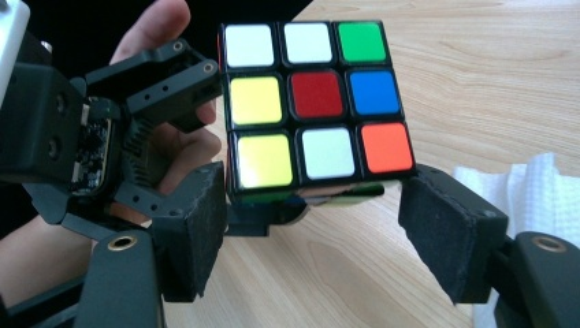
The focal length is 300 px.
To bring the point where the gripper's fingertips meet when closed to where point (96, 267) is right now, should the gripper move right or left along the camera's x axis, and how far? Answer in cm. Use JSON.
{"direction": "left", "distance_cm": 4.6}

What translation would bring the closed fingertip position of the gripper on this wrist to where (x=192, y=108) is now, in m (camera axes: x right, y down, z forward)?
(-0.060, -0.036, 0.045)

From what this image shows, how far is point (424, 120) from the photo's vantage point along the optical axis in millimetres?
238

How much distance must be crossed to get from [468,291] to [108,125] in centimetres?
14.9

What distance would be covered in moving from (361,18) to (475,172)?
27.7 cm

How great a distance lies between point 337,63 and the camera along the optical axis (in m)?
0.113

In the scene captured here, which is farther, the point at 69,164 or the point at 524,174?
the point at 524,174

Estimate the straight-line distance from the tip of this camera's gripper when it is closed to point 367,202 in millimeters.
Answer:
118

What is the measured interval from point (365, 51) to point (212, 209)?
82 mm

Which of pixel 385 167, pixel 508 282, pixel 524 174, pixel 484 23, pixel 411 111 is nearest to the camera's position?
pixel 508 282

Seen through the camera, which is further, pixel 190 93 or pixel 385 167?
pixel 190 93

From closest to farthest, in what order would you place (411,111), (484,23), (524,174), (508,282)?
(508,282) < (524,174) < (411,111) < (484,23)

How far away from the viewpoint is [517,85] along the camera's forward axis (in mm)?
216

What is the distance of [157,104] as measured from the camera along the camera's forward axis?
14.4 cm

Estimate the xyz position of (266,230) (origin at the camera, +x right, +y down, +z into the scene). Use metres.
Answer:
(-0.011, 0.031, 0.140)

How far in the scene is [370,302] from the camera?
17.6 cm

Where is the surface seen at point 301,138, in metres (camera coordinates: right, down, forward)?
(0.004, -0.009, 0.106)

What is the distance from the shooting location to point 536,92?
205mm

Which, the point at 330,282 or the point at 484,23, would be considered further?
the point at 484,23

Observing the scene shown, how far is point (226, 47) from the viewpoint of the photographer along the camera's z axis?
0.110 meters

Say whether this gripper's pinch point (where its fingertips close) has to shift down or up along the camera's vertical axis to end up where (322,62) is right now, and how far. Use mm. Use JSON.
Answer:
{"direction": "up", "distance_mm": 45}

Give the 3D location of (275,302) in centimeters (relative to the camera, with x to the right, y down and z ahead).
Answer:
(-0.9, 9.6, 20.5)

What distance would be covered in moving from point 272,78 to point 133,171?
0.270 feet

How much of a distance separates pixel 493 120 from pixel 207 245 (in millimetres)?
217

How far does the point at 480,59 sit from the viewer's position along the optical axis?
0.813 ft

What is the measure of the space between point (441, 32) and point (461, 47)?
3.6 cm

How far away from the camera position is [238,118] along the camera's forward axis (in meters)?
0.105
